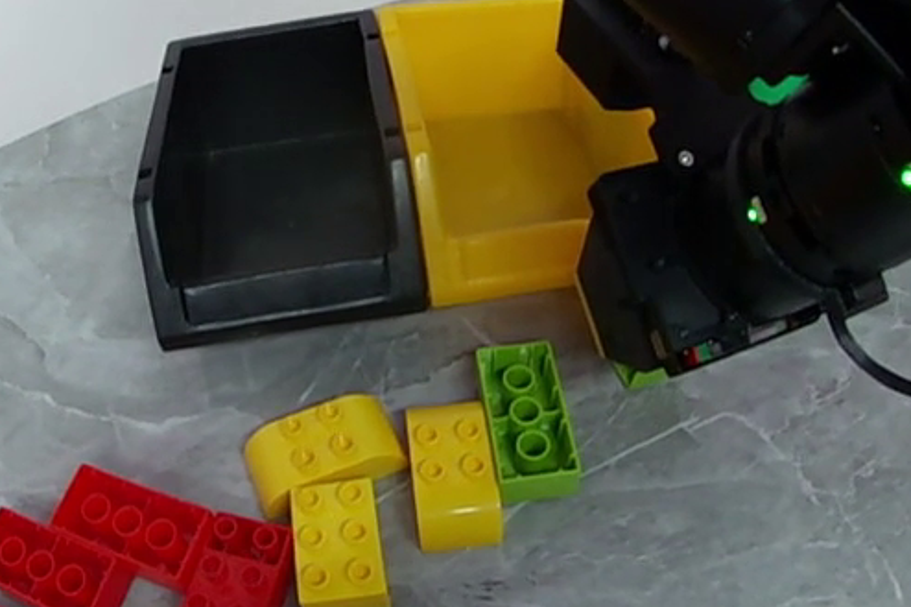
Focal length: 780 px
Prompt: Suppose you stand behind the camera facing the same way. Which shoulder, right or left, is the black bin at (x=275, y=200) farther from? Format: JSON
Response: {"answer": "right"}

Prompt: Told to pick the object farther right in the photo, which should the robot choose: the long green lego at (x=535, y=452) or the yellow brick at (x=342, y=438)? Format: JSON
Response: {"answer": "the long green lego"}

Prompt: Going by the picture, should the black bin at (x=275, y=200) be shifted left or right to make it less off-centre? Format: JSON
Response: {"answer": "right"}

Prompt: Sweeping the long green lego at (x=535, y=452) away from the yellow brick at (x=342, y=438) means moving it which way in the image, left or right? Format: JSON
Response: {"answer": "right"}

